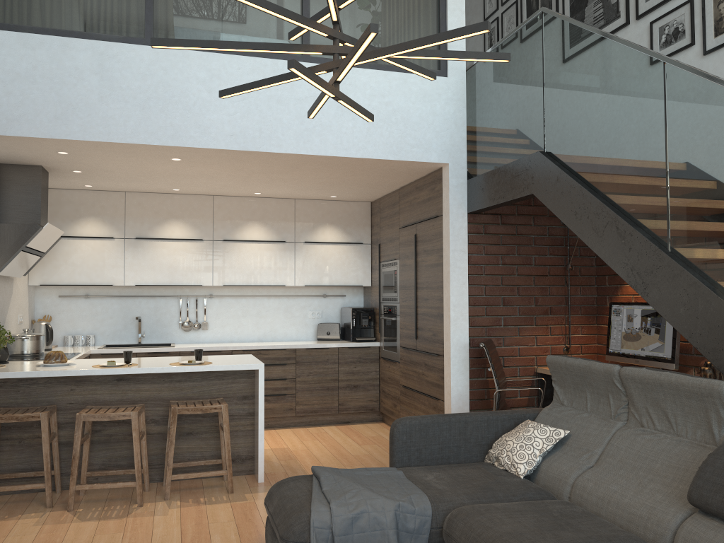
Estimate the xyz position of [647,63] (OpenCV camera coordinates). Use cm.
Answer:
(146, -106, 319)

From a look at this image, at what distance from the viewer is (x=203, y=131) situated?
4492 millimetres

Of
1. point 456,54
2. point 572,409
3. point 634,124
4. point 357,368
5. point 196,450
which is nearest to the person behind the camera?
point 456,54

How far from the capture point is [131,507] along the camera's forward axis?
3979mm

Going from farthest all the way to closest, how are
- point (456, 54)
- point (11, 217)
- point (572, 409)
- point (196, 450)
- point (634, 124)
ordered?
point (11, 217), point (196, 450), point (572, 409), point (634, 124), point (456, 54)

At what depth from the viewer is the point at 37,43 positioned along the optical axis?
4.21m

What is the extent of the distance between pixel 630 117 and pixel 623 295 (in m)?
2.14

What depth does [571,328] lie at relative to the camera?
529cm

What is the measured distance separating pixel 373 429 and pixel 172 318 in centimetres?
242

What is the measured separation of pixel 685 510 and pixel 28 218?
16.0 feet

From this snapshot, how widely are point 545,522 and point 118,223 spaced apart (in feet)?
16.8

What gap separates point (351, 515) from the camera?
266cm

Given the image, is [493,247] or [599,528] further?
[493,247]

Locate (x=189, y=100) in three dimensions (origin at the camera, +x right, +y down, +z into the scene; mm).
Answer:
(-1233, -1223, 4472)

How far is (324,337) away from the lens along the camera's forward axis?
6.95 meters

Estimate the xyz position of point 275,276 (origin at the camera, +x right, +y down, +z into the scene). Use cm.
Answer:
(-92, 5, 668)

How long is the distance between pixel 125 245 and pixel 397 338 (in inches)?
113

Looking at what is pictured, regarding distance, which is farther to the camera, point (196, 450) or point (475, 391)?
point (475, 391)

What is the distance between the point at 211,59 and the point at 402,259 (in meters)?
2.54

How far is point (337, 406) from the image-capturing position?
6.54 meters

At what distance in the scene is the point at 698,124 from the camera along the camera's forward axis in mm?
2881

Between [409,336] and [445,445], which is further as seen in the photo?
[409,336]

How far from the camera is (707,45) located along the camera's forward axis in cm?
425
